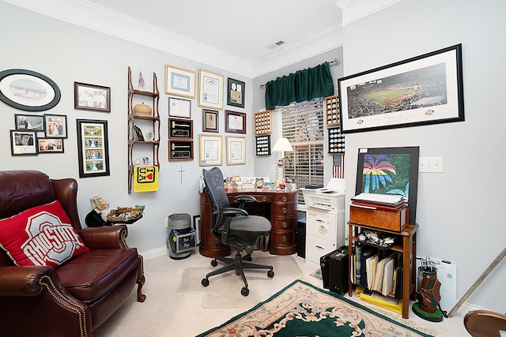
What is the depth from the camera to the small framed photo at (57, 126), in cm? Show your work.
Edge pixels: (55, 114), (55, 137)
Real span across the view ~ 22.9 cm
Apparent span = 137 - 114 = 23 px
Focal length ~ 230 px
Depth = focal length * real span / apparent span = 230 * 22.9 / 23 = 229.0 cm
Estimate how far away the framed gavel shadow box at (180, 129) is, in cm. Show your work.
Edge pixels: (168, 128), (193, 128)
Real span across the view ~ 33.4 cm
Apparent span = 193 - 168 = 25 px
Depth = focal length * real span / apparent span = 230 * 33.4 / 25 = 307.3 cm
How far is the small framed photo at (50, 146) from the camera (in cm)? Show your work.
Edge pixels: (37, 145), (63, 145)
Real span across the view ~ 25.3 cm
Apparent span = 63 - 37 = 26 px
Depth = focal length * real span / apparent span = 230 * 25.3 / 26 = 223.8 cm
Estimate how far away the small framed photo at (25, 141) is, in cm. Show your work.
Edge pixels: (10, 142), (37, 142)
Real span across the view ~ 24.6 cm
Apparent span = 37 - 10 = 27 px
Depth = focal length * real span / apparent span = 230 * 24.6 / 27 = 209.6 cm
